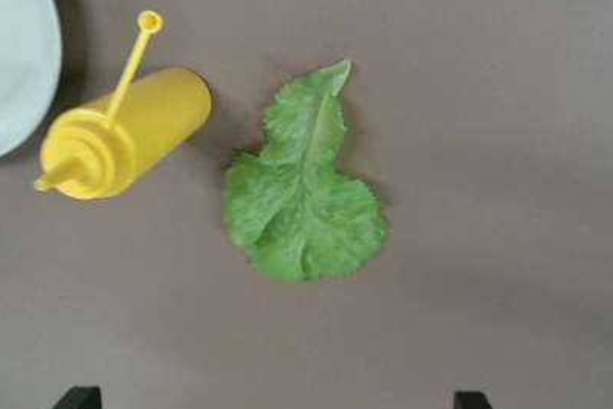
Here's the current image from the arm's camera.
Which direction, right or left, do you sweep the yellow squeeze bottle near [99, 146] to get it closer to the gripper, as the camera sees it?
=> right
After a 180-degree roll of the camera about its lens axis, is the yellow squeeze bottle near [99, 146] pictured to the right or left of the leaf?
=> right
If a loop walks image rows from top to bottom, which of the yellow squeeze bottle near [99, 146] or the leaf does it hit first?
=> the yellow squeeze bottle
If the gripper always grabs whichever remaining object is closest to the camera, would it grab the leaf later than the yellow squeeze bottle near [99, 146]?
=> yes
